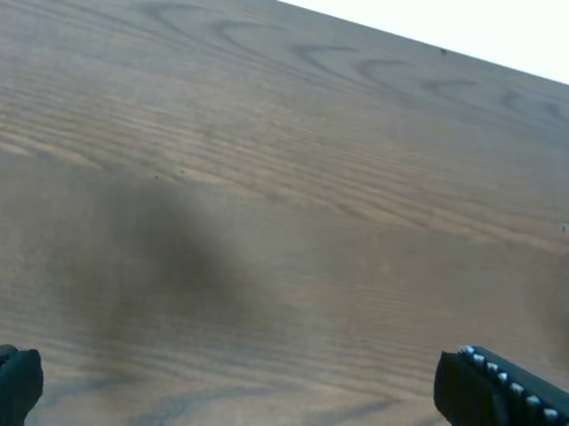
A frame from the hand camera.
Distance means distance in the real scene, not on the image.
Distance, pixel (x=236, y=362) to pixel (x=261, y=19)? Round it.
45 centimeters.
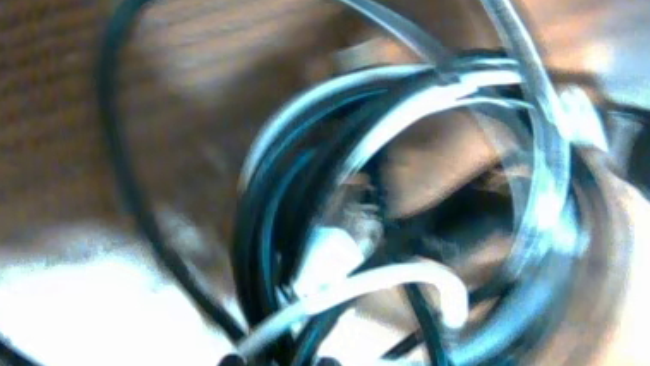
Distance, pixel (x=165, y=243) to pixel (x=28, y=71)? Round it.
4 centimeters.
